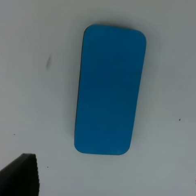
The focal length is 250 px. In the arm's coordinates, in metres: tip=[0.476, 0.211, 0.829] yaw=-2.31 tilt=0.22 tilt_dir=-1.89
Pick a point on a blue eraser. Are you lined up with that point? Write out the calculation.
Blue eraser: at (109, 90)
Going straight down, the gripper lands at: (95, 107)
Gap right in the image ≈ 0.011 m
Gap up in the image ≈ 0.013 m
Image right, in the arm's axes = (cos(yaw), sin(yaw)) = (cos(-2.31), sin(-2.31)) = (-0.674, -0.739)
Image up, in the arm's axes = (-sin(yaw), cos(yaw)) = (0.739, -0.674)
Move = gap right × image right + gap up × image up = 0.011 × (-0.674, -0.739) + 0.013 × (0.739, -0.674) = (0.002, -0.017) m
New position = tip + move = (0.476, 0.211) + (0.002, -0.017) = (0.478, 0.194) m
Length of the move = √(0.002² + (-0.017)²) = 0.017 m
Lined up (within 0.02 m)? 0.017 < 0.02, so yes
